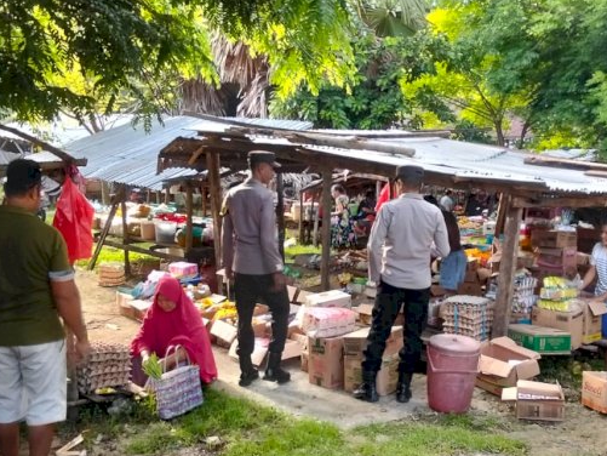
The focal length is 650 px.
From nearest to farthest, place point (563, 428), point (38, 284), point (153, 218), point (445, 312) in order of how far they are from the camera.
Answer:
point (38, 284)
point (563, 428)
point (445, 312)
point (153, 218)

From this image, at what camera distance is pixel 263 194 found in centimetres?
578

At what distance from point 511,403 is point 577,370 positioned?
5.29 feet

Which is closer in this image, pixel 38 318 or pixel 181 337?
pixel 38 318

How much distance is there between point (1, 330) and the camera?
3731 mm

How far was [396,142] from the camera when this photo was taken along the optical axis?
9823mm

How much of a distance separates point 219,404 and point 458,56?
1213 centimetres

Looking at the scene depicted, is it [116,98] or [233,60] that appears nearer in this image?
[116,98]

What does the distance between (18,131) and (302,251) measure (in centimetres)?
1011

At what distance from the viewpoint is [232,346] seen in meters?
7.25

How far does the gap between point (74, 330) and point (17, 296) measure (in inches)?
14.2

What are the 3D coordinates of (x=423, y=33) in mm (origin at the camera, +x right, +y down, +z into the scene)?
(2949, -4774, 15841)

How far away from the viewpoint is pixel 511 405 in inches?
232

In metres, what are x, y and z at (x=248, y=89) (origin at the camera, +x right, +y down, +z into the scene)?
(-1.38, -3.54, 16.77)

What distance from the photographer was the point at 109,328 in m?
8.62

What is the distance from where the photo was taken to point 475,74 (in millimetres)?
15968

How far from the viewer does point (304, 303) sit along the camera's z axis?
805cm

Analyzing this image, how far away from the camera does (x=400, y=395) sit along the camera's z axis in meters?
5.80

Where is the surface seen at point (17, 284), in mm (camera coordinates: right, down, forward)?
(-1569, 311, 3697)

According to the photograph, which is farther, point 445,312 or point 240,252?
point 445,312

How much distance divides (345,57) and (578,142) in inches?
464

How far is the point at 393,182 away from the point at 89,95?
3.79 m

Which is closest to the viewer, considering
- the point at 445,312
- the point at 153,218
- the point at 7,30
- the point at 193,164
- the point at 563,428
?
the point at 7,30
